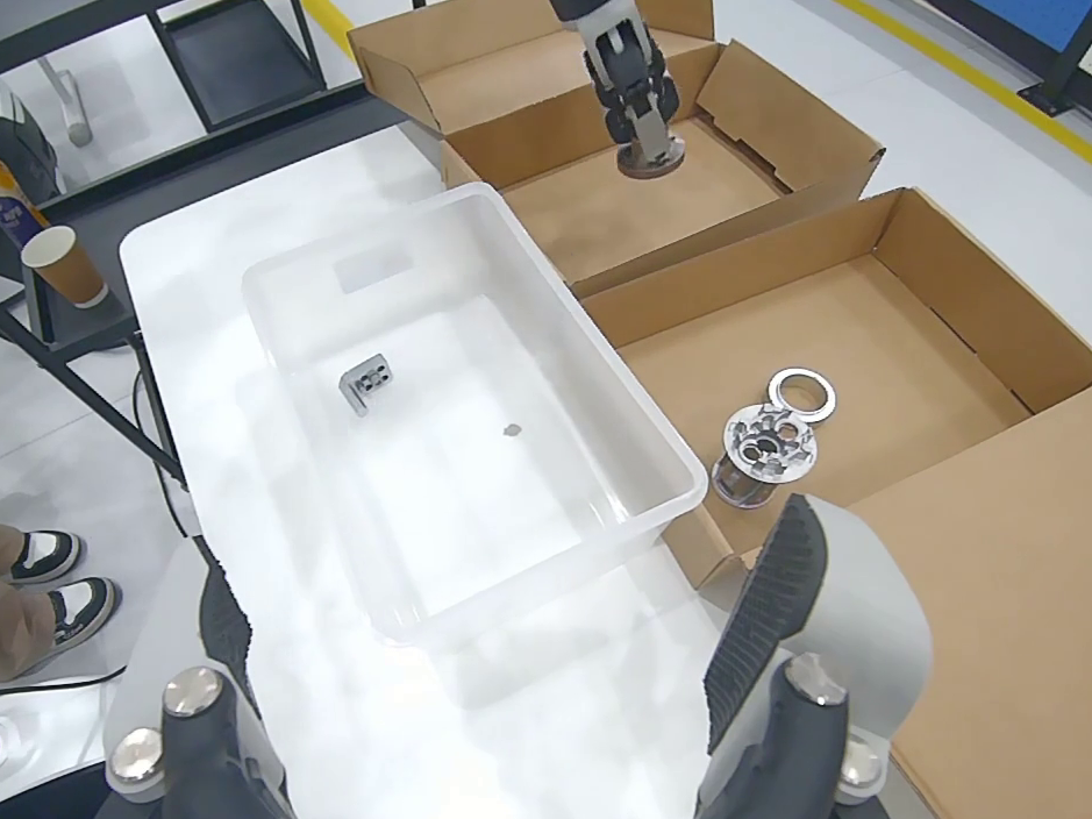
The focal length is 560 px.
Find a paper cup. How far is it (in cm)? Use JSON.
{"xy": [55, 250], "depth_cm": 90.3}
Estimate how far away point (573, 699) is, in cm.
34.0
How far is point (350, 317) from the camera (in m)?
0.478
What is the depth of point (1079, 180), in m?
1.389
